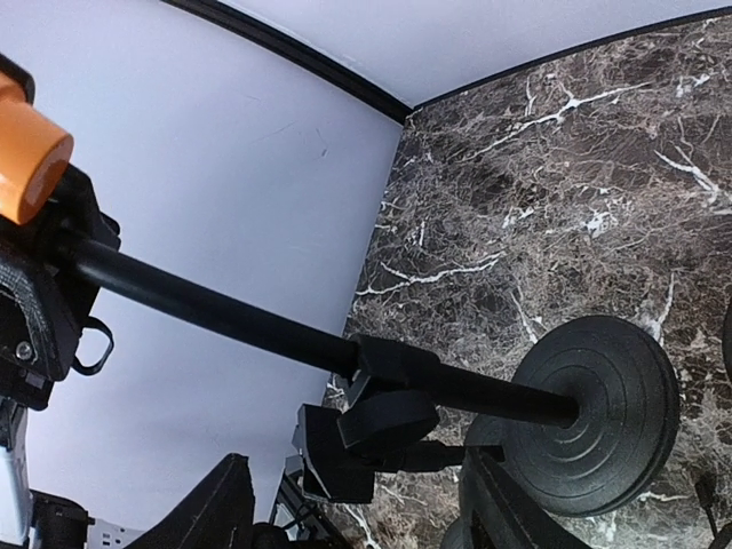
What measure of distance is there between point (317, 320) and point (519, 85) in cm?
49.2

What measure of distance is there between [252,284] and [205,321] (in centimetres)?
51.5

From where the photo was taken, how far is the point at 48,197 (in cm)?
8.4

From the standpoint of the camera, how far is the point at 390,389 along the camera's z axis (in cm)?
11.5

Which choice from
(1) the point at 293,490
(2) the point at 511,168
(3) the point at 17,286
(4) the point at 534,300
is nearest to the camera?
(3) the point at 17,286

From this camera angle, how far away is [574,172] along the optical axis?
36.3 centimetres

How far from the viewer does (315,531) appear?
1.694 ft

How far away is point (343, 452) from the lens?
0.21 m

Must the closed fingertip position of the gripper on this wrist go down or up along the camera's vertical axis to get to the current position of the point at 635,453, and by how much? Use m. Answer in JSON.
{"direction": "down", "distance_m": 0.030}

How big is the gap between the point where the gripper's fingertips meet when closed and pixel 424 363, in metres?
0.05

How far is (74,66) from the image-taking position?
17.41 inches

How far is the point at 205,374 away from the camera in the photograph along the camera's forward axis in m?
0.57

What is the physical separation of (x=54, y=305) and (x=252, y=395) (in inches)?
22.00

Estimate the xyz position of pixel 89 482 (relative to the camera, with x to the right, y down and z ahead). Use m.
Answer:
(-0.428, 0.332, 0.469)

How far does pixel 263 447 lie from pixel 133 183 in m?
0.48

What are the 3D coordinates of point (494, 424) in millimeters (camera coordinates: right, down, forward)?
(132, 141, 337)

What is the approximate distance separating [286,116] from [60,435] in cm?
64.4

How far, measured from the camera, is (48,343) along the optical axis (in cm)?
10.1

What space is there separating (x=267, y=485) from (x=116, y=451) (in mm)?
274

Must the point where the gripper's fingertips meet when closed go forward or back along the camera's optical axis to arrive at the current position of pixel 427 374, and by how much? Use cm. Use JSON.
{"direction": "forward", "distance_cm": 3.4}

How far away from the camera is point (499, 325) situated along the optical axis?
1.298 ft

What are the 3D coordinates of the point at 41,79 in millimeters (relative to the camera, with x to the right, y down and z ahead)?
(-484, -302, 416)

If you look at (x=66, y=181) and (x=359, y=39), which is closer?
(x=66, y=181)

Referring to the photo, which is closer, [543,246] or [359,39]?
[543,246]

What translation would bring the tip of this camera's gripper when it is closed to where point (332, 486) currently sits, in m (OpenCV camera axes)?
(-0.012, 0.052, 0.081)

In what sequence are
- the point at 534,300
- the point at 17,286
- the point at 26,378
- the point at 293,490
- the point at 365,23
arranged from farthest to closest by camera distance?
the point at 293,490 > the point at 365,23 > the point at 534,300 > the point at 26,378 > the point at 17,286

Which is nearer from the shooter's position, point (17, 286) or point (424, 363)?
point (17, 286)
